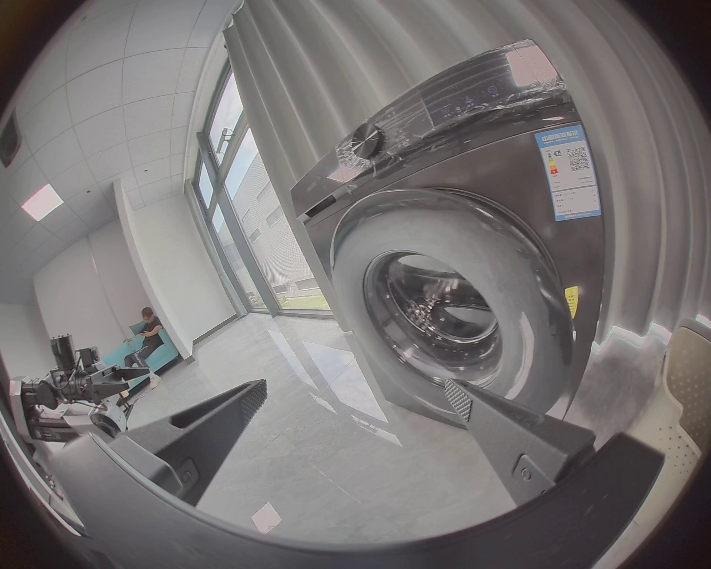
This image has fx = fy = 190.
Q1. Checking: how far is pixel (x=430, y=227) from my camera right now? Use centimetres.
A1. It's roughly 28.6 cm from the lens.

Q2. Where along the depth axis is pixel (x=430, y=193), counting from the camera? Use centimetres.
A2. About 26.0 cm from the camera.

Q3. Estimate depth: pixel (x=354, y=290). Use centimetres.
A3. Estimated at 45.8 cm.

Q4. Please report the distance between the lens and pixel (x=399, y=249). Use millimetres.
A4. Somewhere near 347 mm.

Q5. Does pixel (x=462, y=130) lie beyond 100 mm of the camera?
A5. Yes.

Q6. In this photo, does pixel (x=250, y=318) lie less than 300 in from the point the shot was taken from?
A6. Yes.

